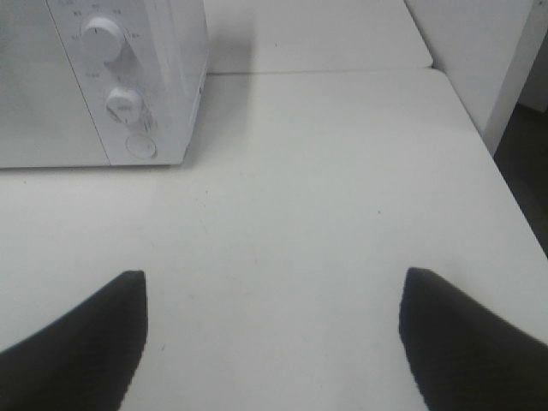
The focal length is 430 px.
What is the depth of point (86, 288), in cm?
44.0
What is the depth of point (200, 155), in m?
0.58
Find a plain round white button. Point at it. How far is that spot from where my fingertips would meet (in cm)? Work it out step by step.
Where the fingertips would meet: at (274, 300), depth ≈ 12.0 cm
Plain round white button: at (139, 145), depth ≈ 52.1 cm
Forward = object depth - fingertip depth = 52.1 - 12.0 = 40.1 cm
Right of the fingertips ≈ -16.2 cm
Down from the fingertips ≈ -8.4 cm
Total distance = sqrt(forward^2 + right^2 + down^2) = sqrt(40.1^2 + (-16.2)^2 + (-8.4)^2) = 44.1 cm
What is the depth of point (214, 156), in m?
0.58
